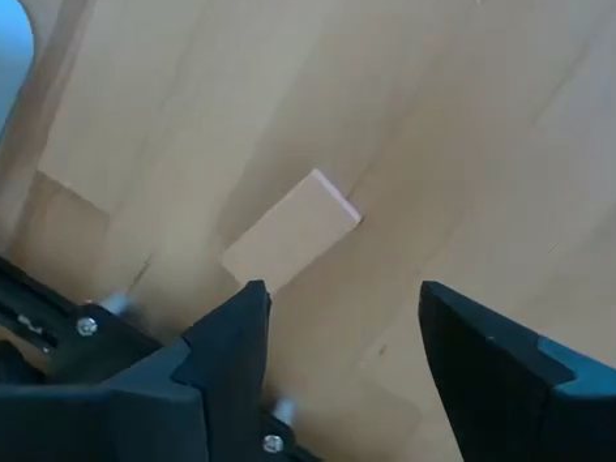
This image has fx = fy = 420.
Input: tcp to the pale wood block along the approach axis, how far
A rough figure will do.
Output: I'd say 86 mm.
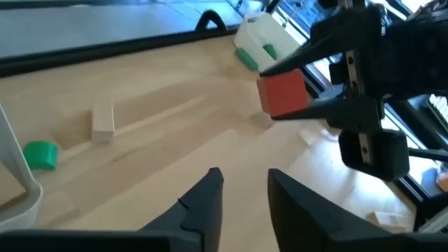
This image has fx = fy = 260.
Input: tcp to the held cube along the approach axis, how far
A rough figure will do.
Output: I'd say 102 mm.
